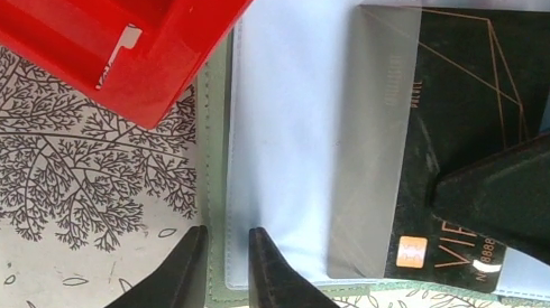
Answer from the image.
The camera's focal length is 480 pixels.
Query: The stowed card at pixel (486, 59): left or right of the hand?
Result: right
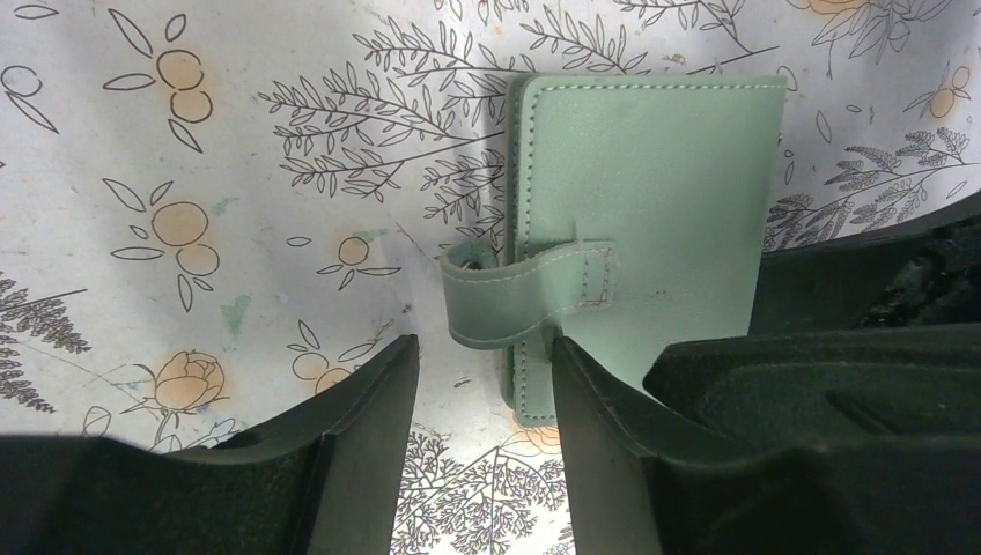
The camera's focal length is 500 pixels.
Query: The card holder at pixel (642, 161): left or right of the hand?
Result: right
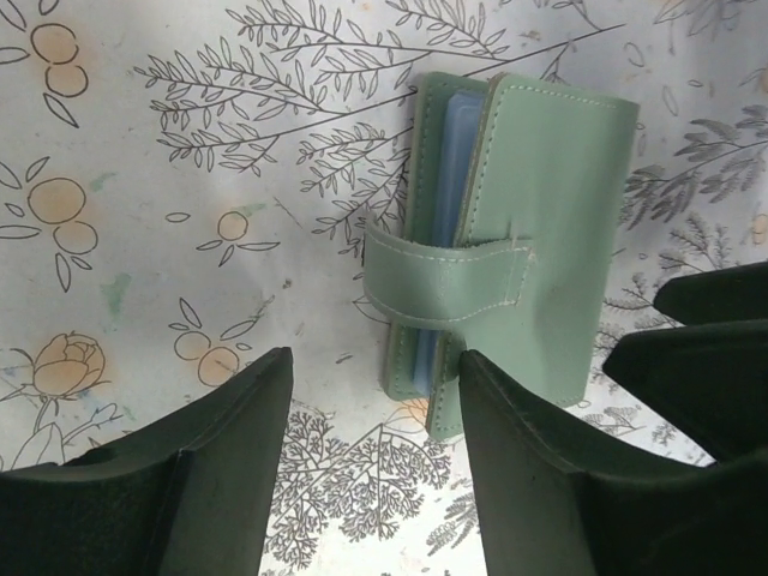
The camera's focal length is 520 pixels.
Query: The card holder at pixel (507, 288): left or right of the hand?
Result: right
